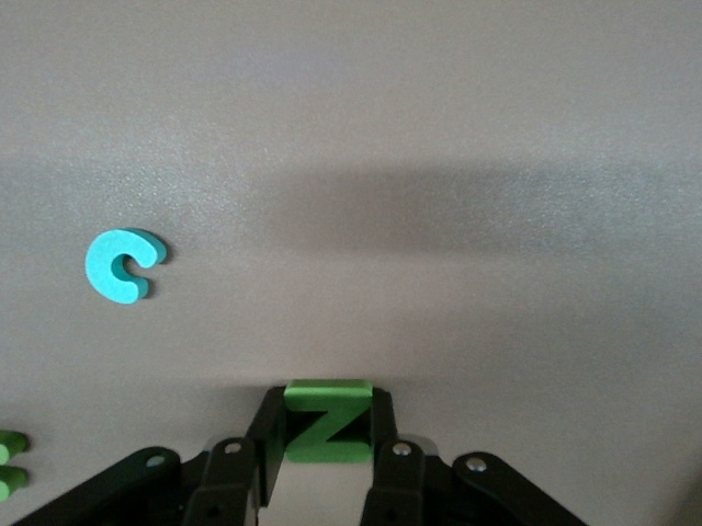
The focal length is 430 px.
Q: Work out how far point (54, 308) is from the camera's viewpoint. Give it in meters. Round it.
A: Point (54, 308) sits about 0.15 meters away.
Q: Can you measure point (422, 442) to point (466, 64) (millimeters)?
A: My estimate is 135 millimeters.
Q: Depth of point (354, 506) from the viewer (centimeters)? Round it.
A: 16 centimeters, roughly.
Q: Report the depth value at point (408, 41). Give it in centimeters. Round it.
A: It's about 14 centimeters away.
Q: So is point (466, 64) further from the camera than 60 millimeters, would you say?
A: Yes.
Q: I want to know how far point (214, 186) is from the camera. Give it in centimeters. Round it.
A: Point (214, 186) sits about 14 centimeters away.
